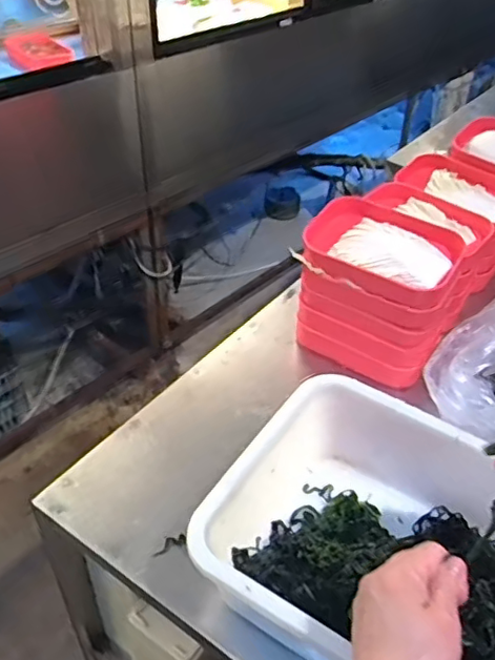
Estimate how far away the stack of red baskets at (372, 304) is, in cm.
80.4
